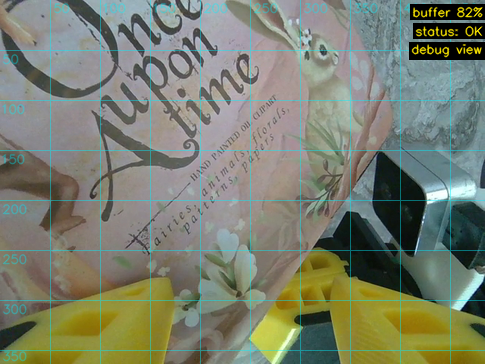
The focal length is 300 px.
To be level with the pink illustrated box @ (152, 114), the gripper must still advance 2.0 centimeters.
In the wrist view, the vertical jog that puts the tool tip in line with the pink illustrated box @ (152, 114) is 5.2 centimeters up.
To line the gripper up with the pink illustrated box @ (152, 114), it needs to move 3.0 centimeters to the left.
